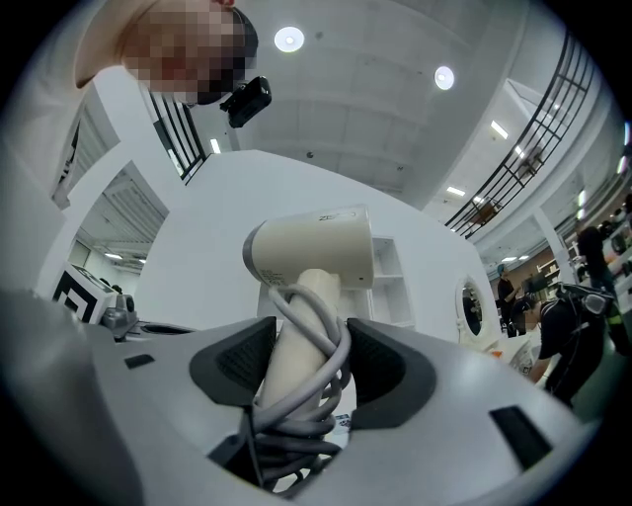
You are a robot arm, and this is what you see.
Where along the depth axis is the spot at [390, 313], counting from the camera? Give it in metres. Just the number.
0.988

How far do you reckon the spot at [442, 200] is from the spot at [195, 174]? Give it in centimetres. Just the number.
617.8

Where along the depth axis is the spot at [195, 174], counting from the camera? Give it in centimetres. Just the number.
159.7

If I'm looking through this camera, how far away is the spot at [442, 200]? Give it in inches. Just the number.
148.5

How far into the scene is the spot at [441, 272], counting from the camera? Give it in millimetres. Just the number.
1189

